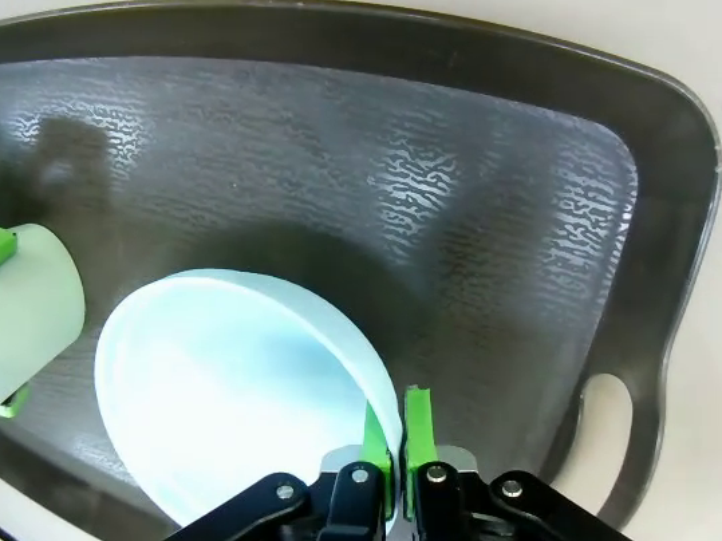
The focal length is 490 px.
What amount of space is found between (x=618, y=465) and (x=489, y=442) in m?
0.06

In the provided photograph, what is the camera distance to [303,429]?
0.17m

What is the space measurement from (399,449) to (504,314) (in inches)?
2.68

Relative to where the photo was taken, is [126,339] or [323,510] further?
[126,339]

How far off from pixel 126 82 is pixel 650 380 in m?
0.23

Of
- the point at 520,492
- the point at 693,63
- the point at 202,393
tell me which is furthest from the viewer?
the point at 202,393

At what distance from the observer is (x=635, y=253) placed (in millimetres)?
148

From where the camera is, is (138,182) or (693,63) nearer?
(693,63)

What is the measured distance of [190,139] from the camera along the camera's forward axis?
173 millimetres

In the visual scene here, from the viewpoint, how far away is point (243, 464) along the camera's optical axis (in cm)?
17.8

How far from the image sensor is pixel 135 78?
171 millimetres

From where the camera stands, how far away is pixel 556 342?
16.8 cm

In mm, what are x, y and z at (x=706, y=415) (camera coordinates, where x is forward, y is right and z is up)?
(165, 148, -62)

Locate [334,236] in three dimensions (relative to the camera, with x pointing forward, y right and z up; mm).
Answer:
(173, -10, 12)

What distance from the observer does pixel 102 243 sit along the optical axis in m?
0.20

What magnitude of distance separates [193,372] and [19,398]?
0.338 feet

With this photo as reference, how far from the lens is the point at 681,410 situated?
6.60 inches

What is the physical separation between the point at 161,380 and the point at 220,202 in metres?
0.07

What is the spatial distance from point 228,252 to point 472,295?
93mm

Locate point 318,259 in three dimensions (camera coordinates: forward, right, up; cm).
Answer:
(17.7, -1.6, 0.4)

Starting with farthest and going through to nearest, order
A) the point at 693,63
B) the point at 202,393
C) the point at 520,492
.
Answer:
the point at 202,393 > the point at 693,63 > the point at 520,492

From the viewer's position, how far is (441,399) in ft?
0.61
